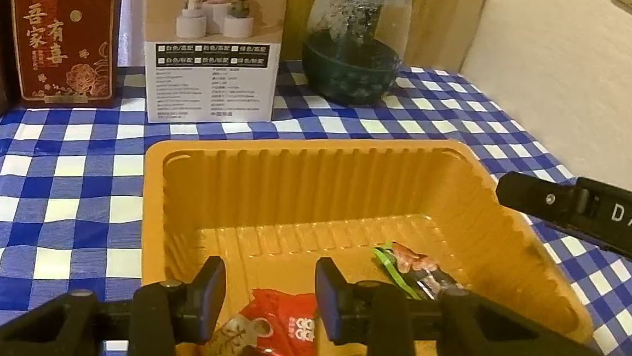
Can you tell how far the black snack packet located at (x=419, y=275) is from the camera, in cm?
27.8
